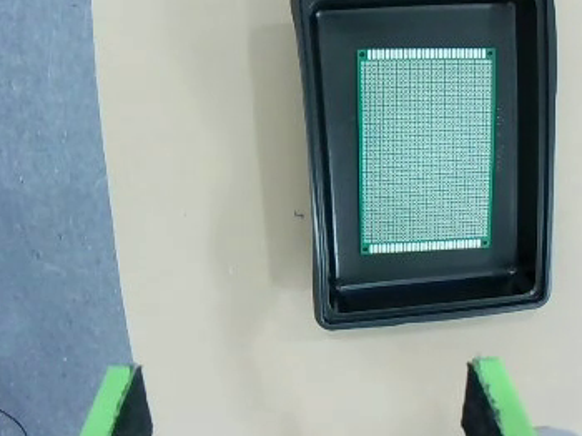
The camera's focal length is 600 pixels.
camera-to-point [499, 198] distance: 13.5 in
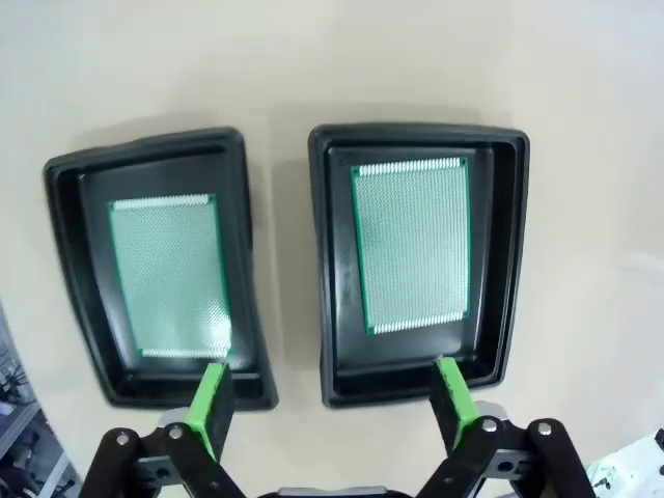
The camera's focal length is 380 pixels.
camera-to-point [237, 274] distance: 9.6 in
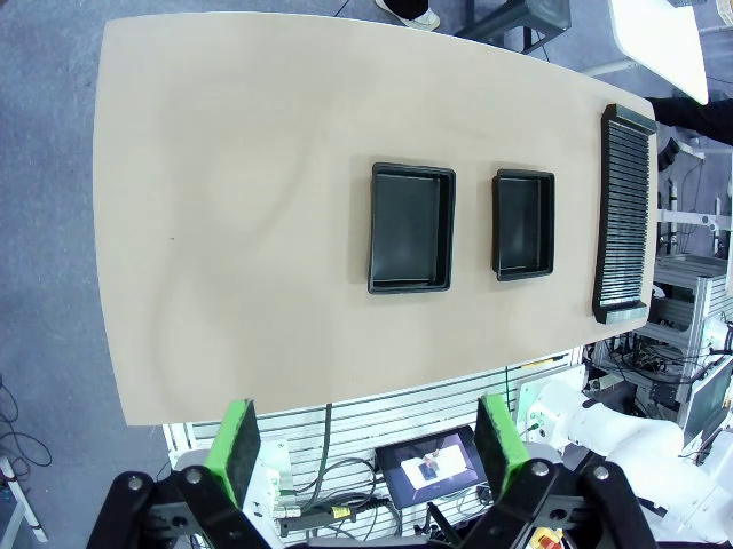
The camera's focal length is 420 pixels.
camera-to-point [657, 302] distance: 75.2 in
